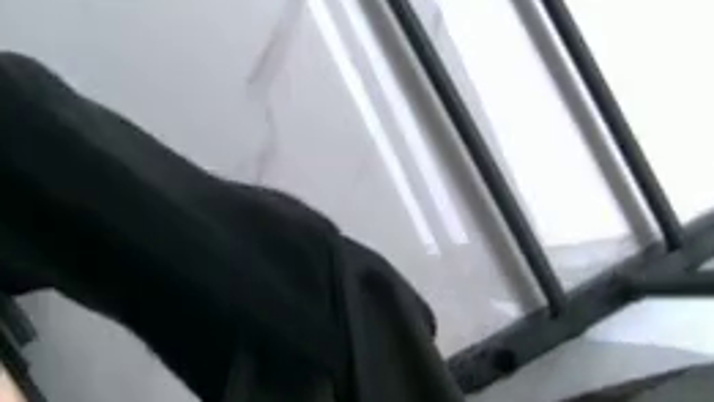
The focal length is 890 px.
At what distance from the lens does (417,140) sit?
0.903 m

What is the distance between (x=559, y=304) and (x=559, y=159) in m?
0.149

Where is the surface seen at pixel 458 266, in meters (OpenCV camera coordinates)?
(0.098, 0.067, 0.902)

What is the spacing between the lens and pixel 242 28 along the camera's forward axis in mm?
869

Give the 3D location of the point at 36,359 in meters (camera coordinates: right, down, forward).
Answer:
(-0.297, 0.146, 0.783)

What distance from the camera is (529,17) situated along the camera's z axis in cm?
94.5

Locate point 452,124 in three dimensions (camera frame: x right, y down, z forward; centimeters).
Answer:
(9.1, -7.4, 91.3)

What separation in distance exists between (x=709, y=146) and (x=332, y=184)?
0.405 m

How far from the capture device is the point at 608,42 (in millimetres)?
965

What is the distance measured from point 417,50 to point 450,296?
245mm

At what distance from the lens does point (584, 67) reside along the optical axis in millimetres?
935

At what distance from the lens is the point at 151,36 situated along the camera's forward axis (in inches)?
33.29

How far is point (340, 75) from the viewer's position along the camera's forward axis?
2.919ft

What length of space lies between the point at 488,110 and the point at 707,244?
0.837 ft

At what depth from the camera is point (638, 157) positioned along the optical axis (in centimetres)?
93.5

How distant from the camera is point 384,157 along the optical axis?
893 mm
